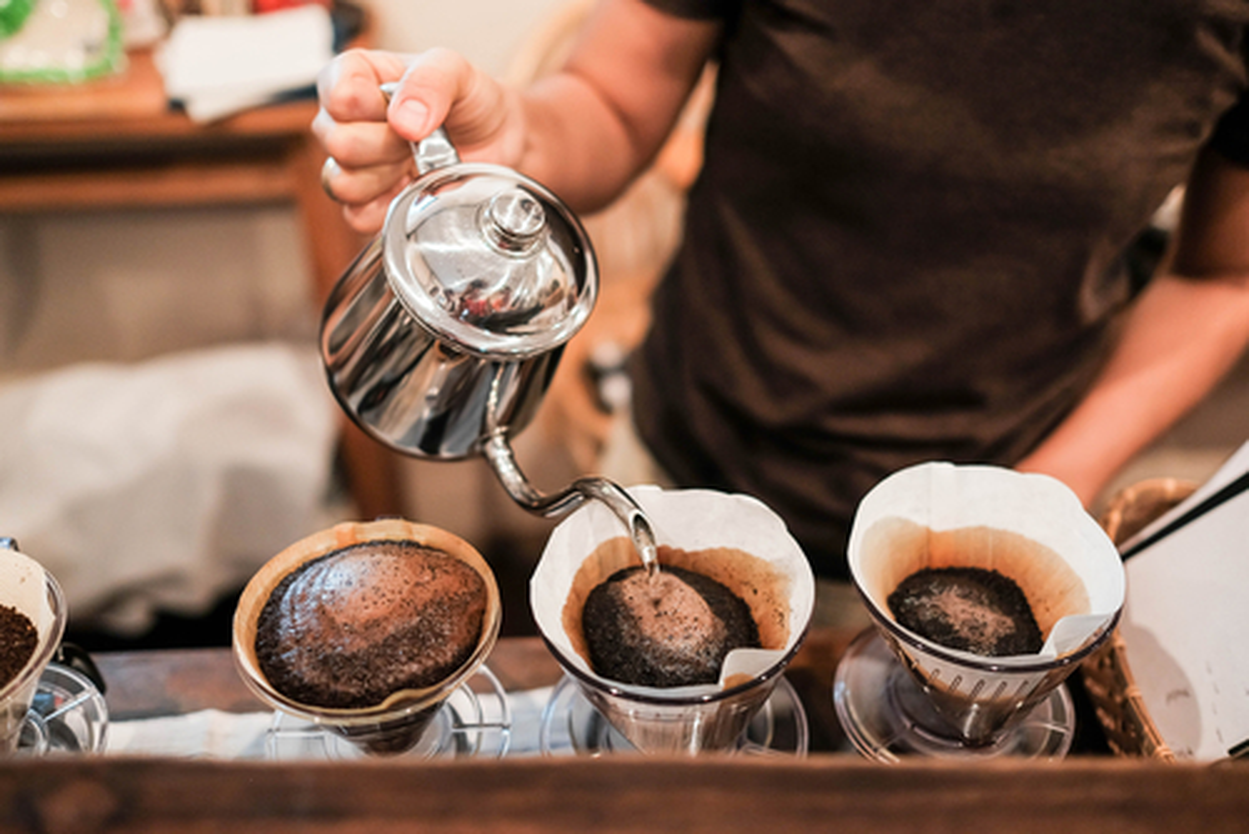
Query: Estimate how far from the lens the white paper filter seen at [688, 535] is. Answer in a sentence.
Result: I'd say 51.2 centimetres.
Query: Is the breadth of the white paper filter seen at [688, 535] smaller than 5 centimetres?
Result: No
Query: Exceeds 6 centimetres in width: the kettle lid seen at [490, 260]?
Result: Yes
